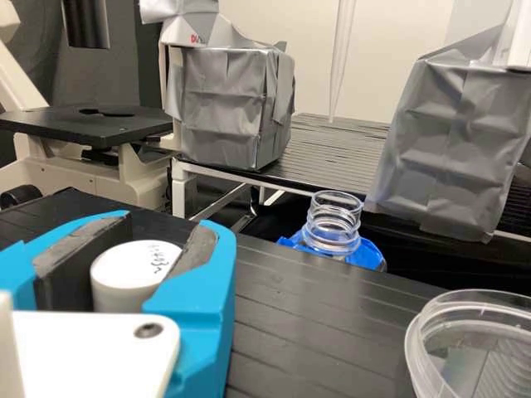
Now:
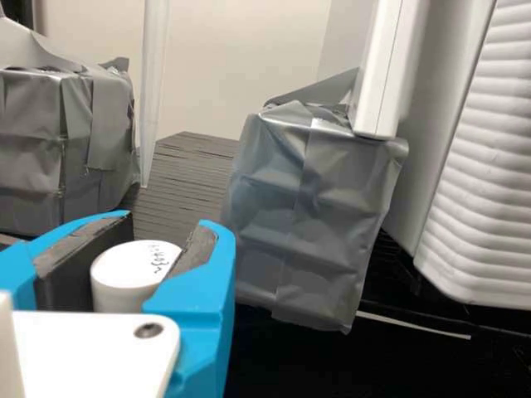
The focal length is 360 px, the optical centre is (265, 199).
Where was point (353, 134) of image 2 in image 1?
[505, 70]
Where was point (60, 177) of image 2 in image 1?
[260, 124]
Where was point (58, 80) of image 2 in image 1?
[265, 53]
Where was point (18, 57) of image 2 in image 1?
[225, 42]
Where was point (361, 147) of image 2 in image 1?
[512, 80]
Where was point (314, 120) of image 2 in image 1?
[471, 62]
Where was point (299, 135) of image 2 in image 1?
[459, 73]
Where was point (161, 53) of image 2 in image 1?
[349, 23]
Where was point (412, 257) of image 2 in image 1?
out of view
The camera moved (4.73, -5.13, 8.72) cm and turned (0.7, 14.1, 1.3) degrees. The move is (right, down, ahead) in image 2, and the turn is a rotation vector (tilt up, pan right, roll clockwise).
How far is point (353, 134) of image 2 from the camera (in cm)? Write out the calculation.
Match in image 1: (505, 70)
Lens distortion: small
Corrected for the turn = (505, 70) rotated by (-0.7, -14.1, -1.3) degrees = (390, 86)
Disparity in y = 86 - 134 = -48 px
Pixels from centre = 86 - 199 = -113 px
Depth = (focal length * move down - pixels from centre * move ahead) / disparity = (360 * (-5.13) - (-113) * 8.72) / (-48) = (-1846.8 - (-985.36)) / (-48) = -861.44 / (-48) = 17.9 cm
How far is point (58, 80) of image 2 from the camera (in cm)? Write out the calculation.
Match in image 1: (265, 53)
Lens distortion: small
Corrected for the turn = (265, 53) rotated by (-0.7, -14.1, -1.3) degrees = (171, 55)
Disparity in x = 171 - 58 = 113 px
Pixels from centre = 171 - 265 = -94 px
Depth = (focal length * move right - pixels from centre * move ahead) / disparity = (360 * 4.73 - (-94) * 8.72) / 113 = (1702.8 - (-819.68)) / 113 = 2522.48 / 113 = 22.3 cm
